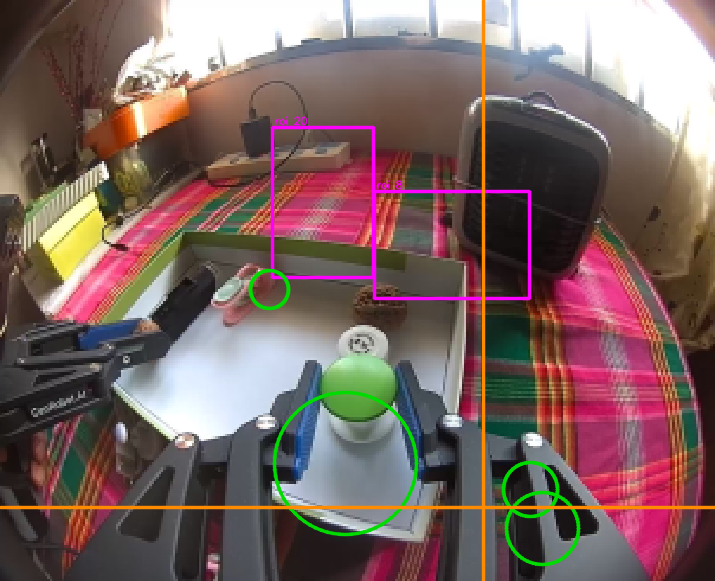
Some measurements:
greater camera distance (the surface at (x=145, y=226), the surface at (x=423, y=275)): The surface at (x=145, y=226)
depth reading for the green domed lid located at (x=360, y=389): 4.3 in
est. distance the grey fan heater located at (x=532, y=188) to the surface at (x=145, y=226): 18.9 in
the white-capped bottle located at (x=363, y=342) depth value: 5.5 in
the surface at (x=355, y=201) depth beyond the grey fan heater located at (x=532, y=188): 5.7 in
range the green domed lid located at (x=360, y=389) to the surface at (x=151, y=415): 5.4 in
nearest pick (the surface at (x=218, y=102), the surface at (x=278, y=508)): The surface at (x=278, y=508)
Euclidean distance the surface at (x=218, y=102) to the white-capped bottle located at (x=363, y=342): 23.2 in
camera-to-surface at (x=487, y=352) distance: 6.0 in
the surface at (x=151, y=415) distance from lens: 5.0 in
